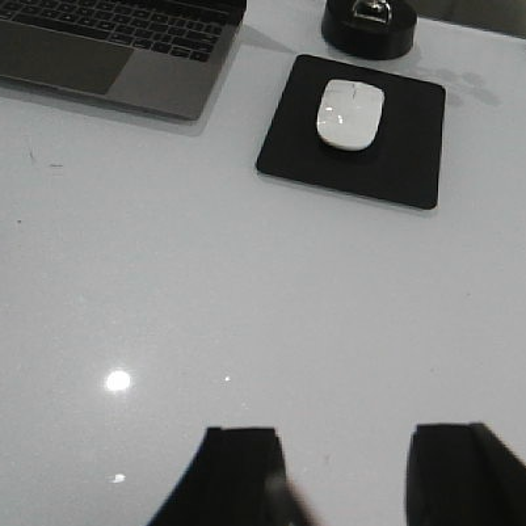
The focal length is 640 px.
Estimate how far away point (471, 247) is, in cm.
54.7
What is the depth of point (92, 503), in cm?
36.3
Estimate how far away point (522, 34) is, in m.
0.837
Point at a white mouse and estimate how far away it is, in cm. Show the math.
Location: (352, 104)
Edge pixels: (318, 107), (378, 122)
Apparent size = √((378 - 318)² + (122 - 107)²) = 62 px
Physical size ≈ 5.8 cm
Depth = focal length · physical size / apparent size = 640 · 5.8 / 62 = 59.9 cm
